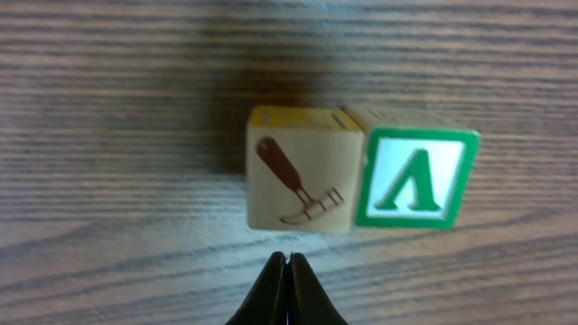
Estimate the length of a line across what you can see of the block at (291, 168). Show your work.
True span ≈ 2.9 cm
Edges: (247, 166), (360, 172)
Span in the image = √((360 - 247)² + (172 - 166)²) = 113 px
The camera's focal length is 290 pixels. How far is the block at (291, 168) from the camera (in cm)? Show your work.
Depth = focal length · true span / span in the image = 290 · 2.9 / 113 = 7.4 cm
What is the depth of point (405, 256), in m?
0.126
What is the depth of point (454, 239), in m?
0.123
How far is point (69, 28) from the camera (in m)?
0.089
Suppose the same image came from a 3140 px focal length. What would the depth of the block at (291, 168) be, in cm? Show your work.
Depth = focal length · true span / span in the image = 3140 · 2.9 / 113 = 80.6 cm
